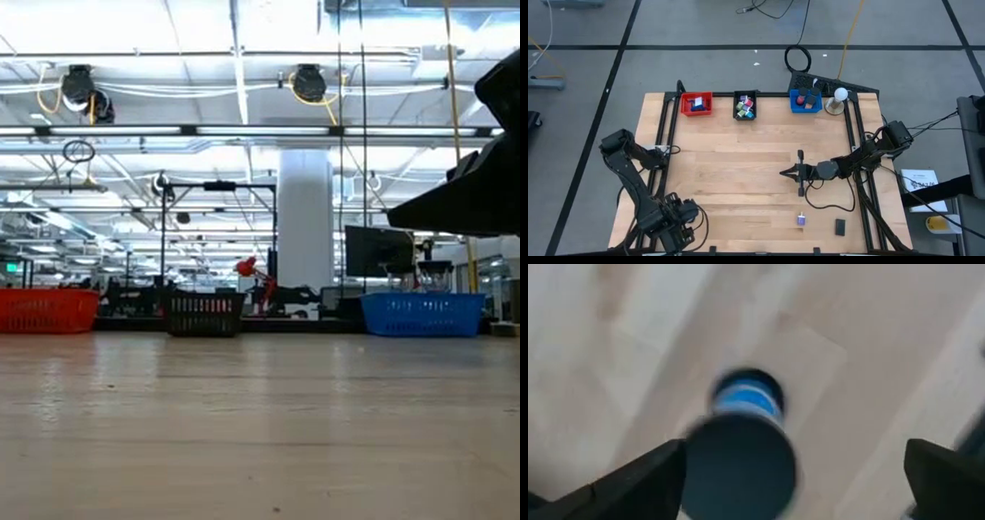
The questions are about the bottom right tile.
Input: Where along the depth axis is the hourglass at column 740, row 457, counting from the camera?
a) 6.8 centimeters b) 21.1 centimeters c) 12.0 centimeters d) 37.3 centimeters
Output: c
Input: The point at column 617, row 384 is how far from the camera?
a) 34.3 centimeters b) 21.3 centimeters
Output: b
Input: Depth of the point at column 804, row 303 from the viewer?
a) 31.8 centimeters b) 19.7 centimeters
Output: b
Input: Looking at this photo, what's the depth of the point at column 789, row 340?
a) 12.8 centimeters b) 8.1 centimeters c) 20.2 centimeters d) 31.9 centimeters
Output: c
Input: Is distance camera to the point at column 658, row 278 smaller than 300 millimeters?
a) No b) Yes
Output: b
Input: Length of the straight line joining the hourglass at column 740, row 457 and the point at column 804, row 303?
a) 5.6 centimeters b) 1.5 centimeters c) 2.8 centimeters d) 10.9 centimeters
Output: d
